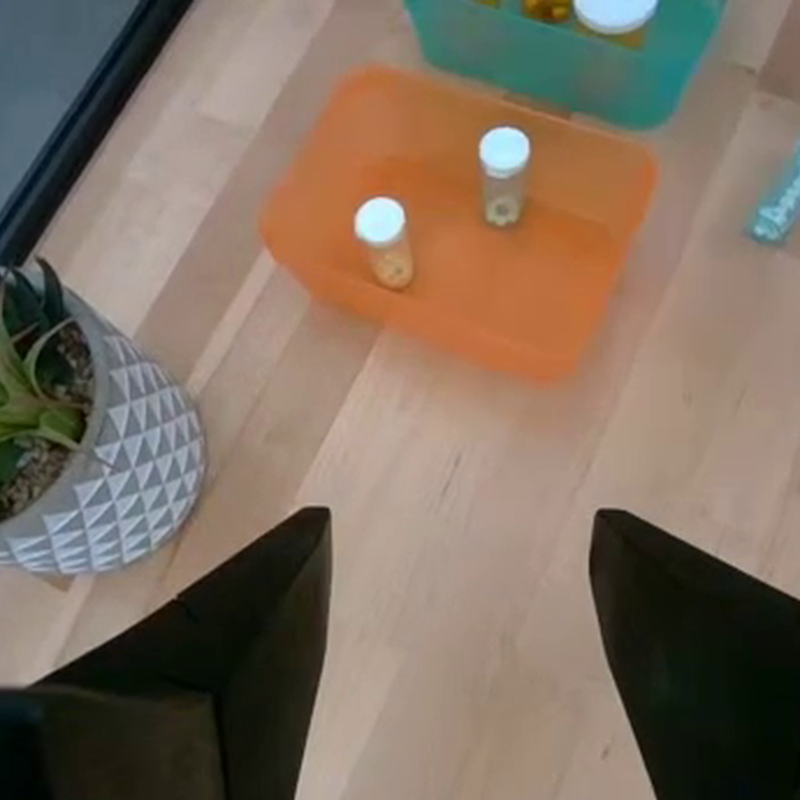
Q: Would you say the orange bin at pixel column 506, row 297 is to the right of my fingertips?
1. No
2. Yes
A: 2. Yes
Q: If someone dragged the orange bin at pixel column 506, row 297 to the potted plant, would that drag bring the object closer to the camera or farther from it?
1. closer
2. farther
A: 1. closer
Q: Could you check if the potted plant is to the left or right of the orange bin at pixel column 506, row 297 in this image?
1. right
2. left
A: 2. left
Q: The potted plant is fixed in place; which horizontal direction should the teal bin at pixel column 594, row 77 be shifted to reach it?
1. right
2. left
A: 2. left
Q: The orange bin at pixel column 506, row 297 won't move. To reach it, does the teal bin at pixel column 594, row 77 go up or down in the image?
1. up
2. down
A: 2. down
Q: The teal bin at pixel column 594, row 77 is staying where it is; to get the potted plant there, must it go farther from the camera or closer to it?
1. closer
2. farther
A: 2. farther
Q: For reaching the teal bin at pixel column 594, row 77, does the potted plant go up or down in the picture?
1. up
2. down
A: 1. up
